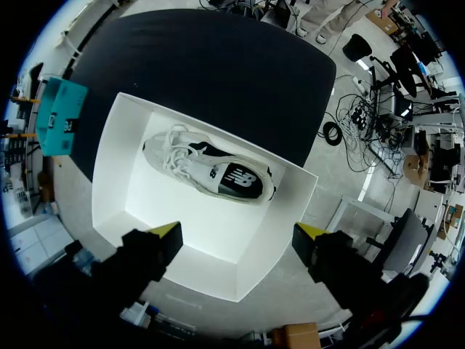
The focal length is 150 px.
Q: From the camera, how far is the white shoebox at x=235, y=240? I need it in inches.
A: ~14.7in
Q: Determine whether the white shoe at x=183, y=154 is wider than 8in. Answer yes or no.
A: No
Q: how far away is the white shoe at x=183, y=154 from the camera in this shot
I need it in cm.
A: ~26.4cm
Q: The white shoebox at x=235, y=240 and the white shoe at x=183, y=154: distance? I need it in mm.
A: ~255mm
